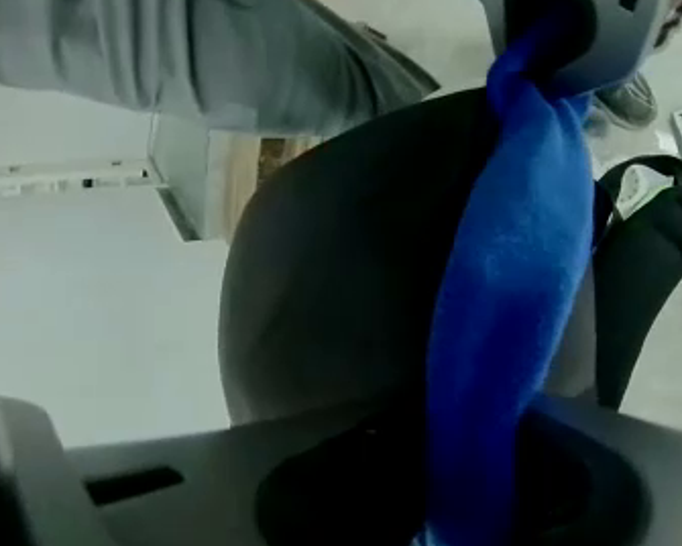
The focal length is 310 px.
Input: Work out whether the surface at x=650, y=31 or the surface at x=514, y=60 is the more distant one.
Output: The surface at x=514, y=60.
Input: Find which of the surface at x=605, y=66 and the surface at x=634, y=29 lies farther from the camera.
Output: The surface at x=605, y=66.
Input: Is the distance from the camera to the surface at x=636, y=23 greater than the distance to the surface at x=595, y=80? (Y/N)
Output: N.
